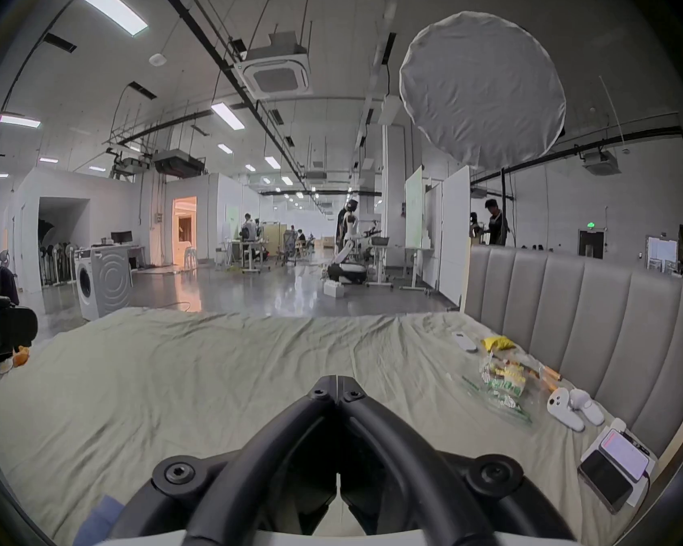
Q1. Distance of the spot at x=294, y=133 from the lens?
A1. Somewhere near 665.1 cm.

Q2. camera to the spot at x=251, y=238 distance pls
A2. That's 623.0 cm.

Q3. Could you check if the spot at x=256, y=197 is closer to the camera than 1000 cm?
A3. Yes.

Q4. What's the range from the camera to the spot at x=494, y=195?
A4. It's roughly 729.6 cm from the lens.

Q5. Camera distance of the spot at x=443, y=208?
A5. Close to 324.5 cm.

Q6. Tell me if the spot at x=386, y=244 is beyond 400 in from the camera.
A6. No.

